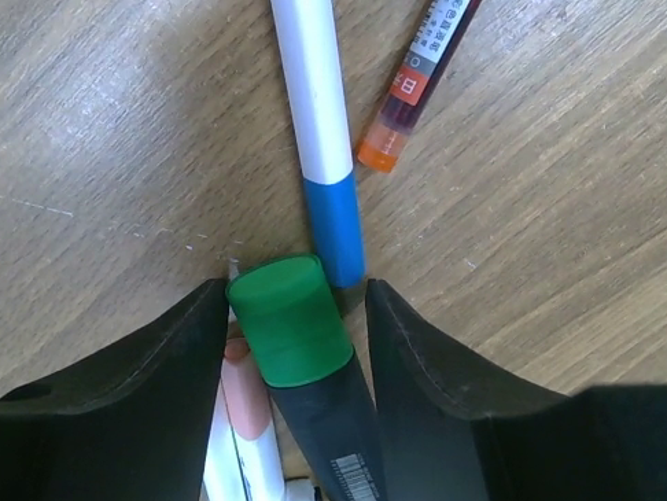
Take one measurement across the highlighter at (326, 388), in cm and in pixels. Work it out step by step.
Real size ≈ 2.5 cm
Endpoints: (279, 407), (362, 375)
Apparent size = √((362 − 279)² + (407 − 375)²) = 89 px
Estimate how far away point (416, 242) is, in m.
0.151
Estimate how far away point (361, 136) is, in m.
0.136
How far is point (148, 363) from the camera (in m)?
0.088
